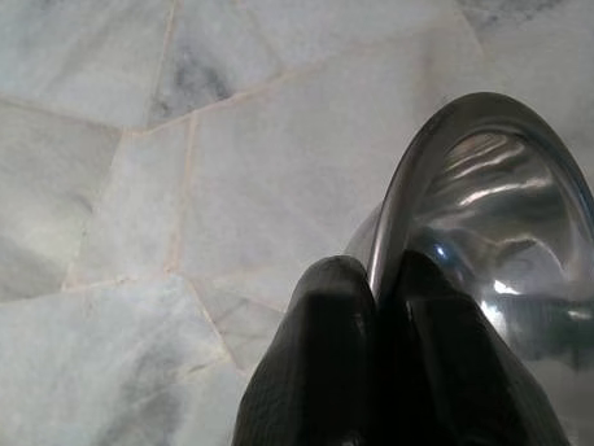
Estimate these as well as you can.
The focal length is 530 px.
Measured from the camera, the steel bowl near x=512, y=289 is 6.6 inches away.
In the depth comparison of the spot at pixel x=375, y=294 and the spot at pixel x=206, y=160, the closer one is the spot at pixel x=375, y=294.
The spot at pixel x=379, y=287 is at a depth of 3.3 inches.
